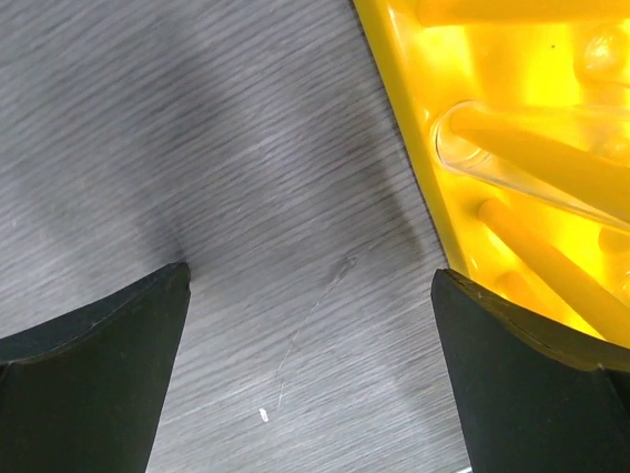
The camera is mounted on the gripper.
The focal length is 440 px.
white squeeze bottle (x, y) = No white squeeze bottle visible
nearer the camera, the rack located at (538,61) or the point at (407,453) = rack located at (538,61)
